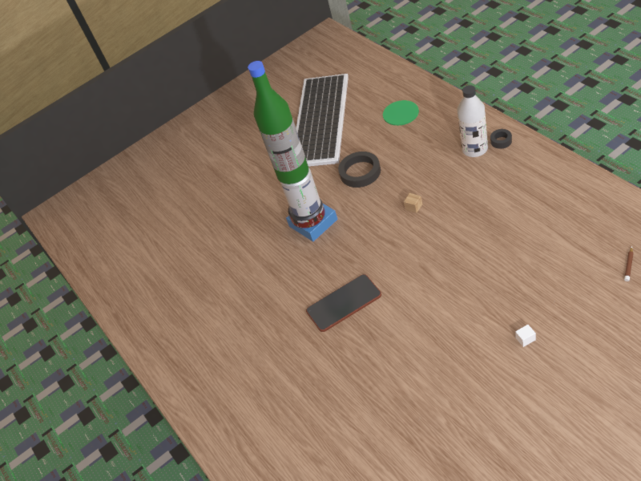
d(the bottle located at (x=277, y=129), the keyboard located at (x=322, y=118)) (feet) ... 1.7
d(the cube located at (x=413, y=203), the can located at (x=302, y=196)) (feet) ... 0.9
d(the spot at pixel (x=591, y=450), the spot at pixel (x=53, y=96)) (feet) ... 9.8
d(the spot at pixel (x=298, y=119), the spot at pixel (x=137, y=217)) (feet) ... 1.7
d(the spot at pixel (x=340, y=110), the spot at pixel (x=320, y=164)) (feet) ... 0.7
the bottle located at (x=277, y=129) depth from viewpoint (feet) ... 5.3
